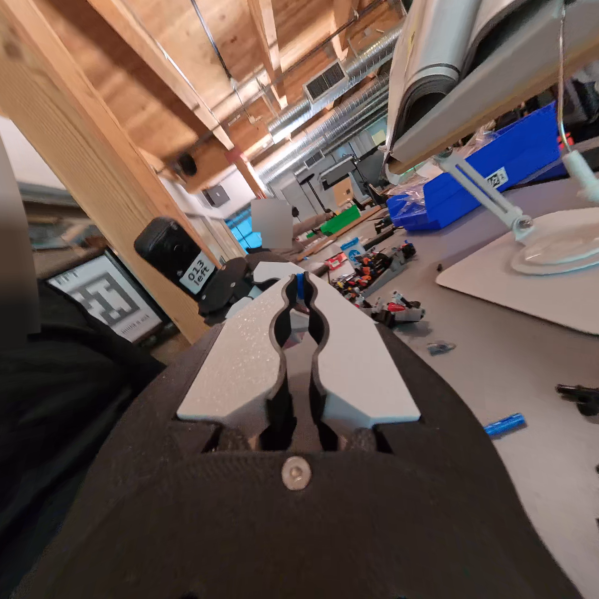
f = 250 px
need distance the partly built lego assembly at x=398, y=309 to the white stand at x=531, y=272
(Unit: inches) 4.8 in
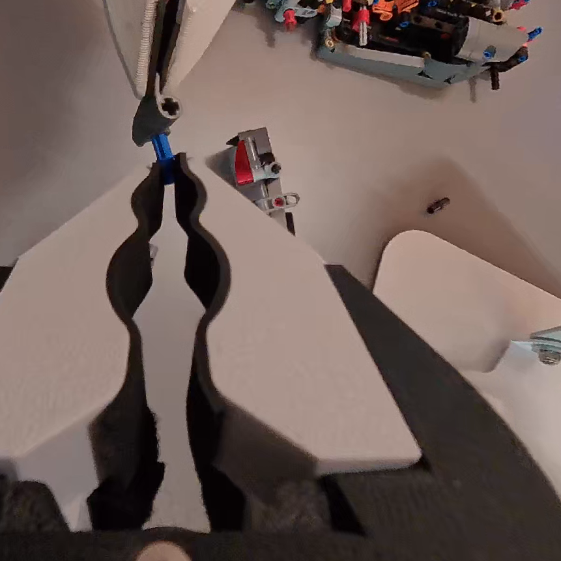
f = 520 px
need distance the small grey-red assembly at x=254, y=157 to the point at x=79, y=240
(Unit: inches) 7.6 in
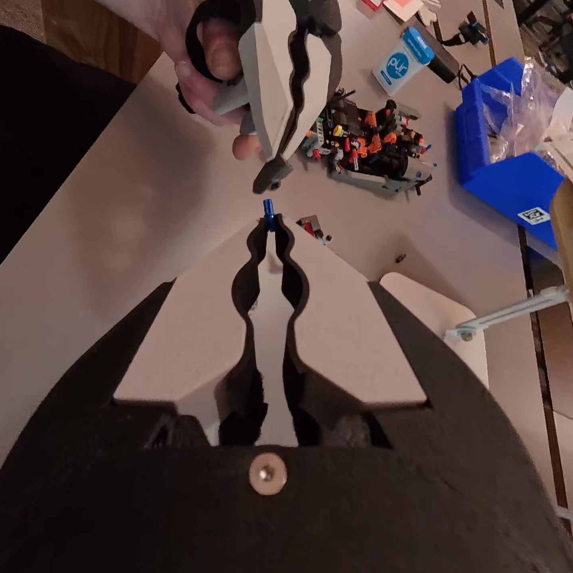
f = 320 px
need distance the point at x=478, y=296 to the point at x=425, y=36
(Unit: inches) 19.3 in
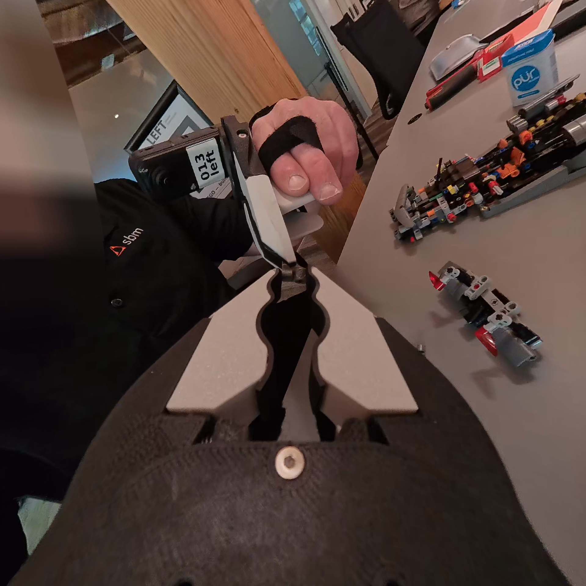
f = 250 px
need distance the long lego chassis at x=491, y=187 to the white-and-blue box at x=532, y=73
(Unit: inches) 8.0 in
